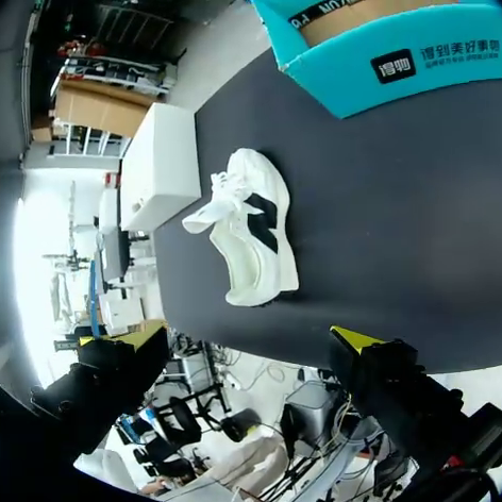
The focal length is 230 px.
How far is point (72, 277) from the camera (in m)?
3.293
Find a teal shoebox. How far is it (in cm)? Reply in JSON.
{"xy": [350, 71], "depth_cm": 18.6}
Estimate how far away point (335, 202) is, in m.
0.327
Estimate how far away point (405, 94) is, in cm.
20.5
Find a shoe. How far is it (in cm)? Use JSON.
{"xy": [246, 210], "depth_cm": 35.3}
